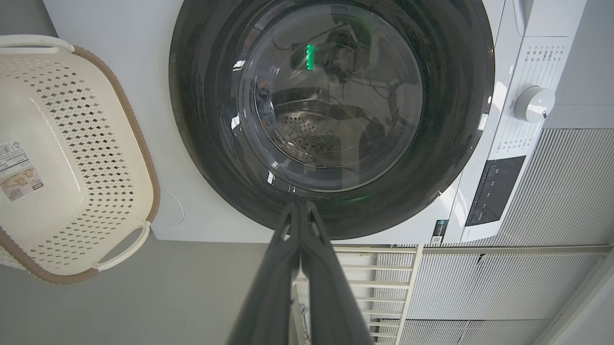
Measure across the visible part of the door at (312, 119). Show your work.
Actual size ≈ 43.8 cm
Edge pixels: (175, 119), (479, 119)
Size in pixels = 479 - 175 = 304 px
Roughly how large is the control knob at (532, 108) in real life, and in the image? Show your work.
Actual size ≈ 4.8 cm
Edge pixels: (529, 122), (539, 87)
Size in pixels = √((539 - 529)² + (122 - 87)²) = 36 px
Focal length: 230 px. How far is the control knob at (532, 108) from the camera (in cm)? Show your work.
Depth = focal length · actual size / size in pixels = 230 · 4.8 / 36 = 30.7 cm
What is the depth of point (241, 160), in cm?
39.9
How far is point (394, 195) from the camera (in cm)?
39.4
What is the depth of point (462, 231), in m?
0.429
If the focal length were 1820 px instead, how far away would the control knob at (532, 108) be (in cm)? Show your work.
Depth = focal length · actual size / size in pixels = 1820 · 4.8 / 36 = 242.7 cm
